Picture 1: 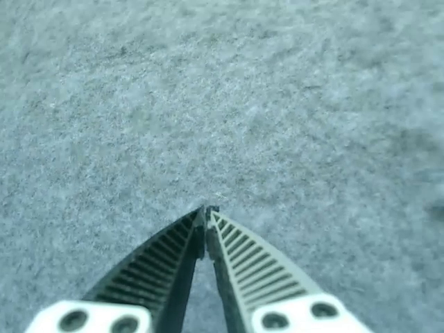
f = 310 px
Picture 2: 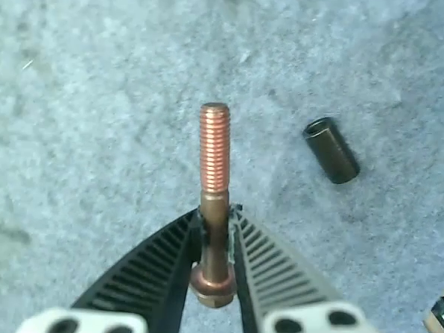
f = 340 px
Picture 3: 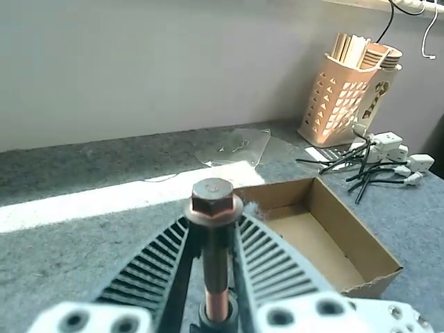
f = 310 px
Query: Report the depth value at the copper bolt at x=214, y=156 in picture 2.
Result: ~11.3 centimetres
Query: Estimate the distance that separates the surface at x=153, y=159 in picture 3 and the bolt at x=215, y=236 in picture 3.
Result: ~38.0 centimetres
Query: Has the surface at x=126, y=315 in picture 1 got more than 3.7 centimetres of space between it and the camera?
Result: yes
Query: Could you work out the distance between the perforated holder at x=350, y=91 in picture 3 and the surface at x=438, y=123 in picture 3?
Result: ~63.9 centimetres
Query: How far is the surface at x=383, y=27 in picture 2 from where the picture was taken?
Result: ~16.2 centimetres
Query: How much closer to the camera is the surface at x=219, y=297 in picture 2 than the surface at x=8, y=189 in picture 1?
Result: 8.7 centimetres
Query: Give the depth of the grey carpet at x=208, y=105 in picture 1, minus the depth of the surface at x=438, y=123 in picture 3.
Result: -81.6 centimetres
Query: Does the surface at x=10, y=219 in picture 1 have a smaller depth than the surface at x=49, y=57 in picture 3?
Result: yes
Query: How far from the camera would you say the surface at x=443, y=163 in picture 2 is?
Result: ~19.3 centimetres
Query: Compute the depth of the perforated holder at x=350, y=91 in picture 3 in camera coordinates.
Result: ~54.5 centimetres
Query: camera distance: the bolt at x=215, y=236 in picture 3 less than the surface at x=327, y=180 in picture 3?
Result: yes
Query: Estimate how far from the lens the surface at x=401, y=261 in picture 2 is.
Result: ~22.3 centimetres
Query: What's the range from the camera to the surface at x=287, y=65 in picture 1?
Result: ~16.4 centimetres
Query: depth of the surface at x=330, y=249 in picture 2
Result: ~22.1 centimetres
